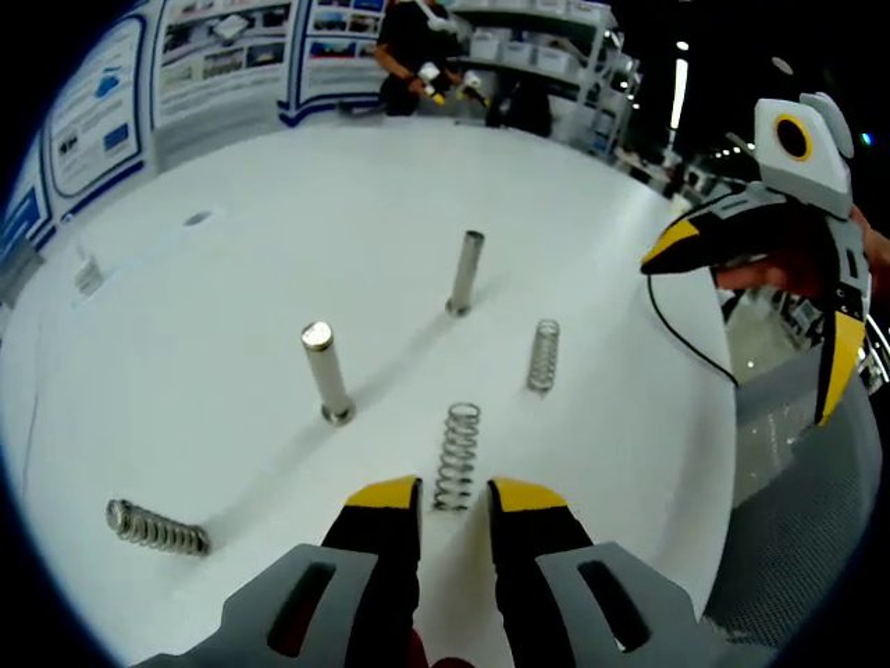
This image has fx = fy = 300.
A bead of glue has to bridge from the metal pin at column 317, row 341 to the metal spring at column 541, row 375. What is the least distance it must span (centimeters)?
roughly 9.6 centimeters
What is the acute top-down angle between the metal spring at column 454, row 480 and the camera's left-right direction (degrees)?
roughly 81 degrees
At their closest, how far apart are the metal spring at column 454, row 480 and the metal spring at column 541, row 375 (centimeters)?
roughly 3.5 centimeters
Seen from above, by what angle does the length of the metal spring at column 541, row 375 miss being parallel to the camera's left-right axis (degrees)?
roughly 71 degrees
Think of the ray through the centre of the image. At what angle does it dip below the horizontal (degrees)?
roughly 47 degrees
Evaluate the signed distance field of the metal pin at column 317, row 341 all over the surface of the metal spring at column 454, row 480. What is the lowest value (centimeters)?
roughly 4.6 centimeters
